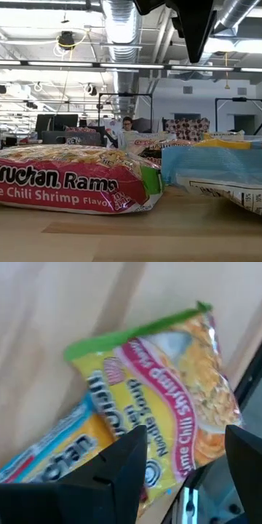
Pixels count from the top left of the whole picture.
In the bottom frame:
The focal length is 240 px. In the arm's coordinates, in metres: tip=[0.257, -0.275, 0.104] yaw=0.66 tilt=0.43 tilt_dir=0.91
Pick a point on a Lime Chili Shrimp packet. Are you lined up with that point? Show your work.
Lime Chili Shrimp packet: at (173, 400)
Going straight down, the gripper lands at: (145, 404)
Gap right in the picture: about 0.021 m
Gap up in the picture: about 0.001 m
Picture right, in the arm's axes = (cos(yaw), sin(yaw)) = (cos(0.66), sin(0.66)) = (0.790, 0.613)
Picture up, in the arm's axes = (-sin(yaw), cos(yaw)) = (-0.613, 0.790)
Move = gap right * picture right + gap up * picture up = 0.021 * (0.790, 0.613) + 0.001 * (-0.613, 0.790) = (0.016, 0.014) m
Target = tip + move = (0.257, -0.275) + (0.016, 0.014) = (0.273, -0.261) m
Length of the move = sqrt(0.016^2 + 0.014^2) = 0.021 m
Lined up (within 0.02 m)? 0.021 >= 0.02, so no
